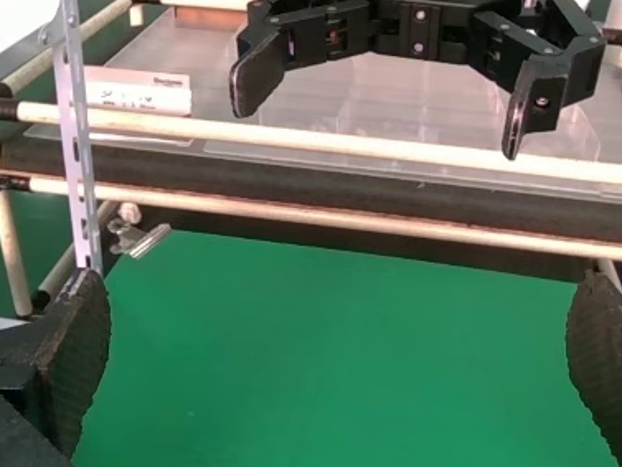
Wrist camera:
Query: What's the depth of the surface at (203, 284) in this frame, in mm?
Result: 759
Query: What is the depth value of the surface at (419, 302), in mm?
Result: 756
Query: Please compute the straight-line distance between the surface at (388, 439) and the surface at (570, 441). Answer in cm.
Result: 15.7
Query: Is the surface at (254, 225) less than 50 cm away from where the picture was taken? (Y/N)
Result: N
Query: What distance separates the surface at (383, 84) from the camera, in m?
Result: 1.261
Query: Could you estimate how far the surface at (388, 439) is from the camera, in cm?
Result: 60.1
